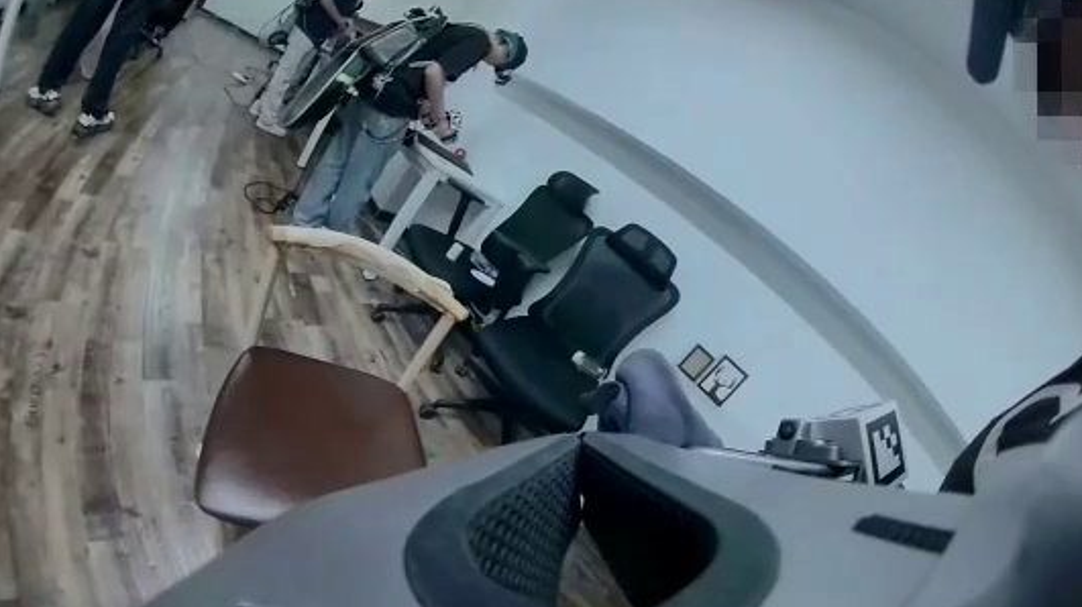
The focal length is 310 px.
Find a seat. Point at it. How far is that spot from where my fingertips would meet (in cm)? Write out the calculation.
Where the fingertips would meet: at (601, 435), depth ≈ 11.0 cm
Seat: at (538, 363), depth ≈ 116.7 cm
Forward = object depth - fingertip depth = 116.7 - 11.0 = 105.7 cm
Right of the fingertips ≈ -16.7 cm
Down from the fingertips ≈ 21.5 cm
Straight-line distance = sqrt(forward^2 + right^2 + down^2) = sqrt(105.7^2 + (-16.7)^2 + 21.5^2) = 109.1 cm
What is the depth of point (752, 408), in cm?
129.8
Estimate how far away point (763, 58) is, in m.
1.216
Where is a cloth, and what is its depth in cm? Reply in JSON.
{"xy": [653, 406], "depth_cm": 18.0}
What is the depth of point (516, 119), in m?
1.902
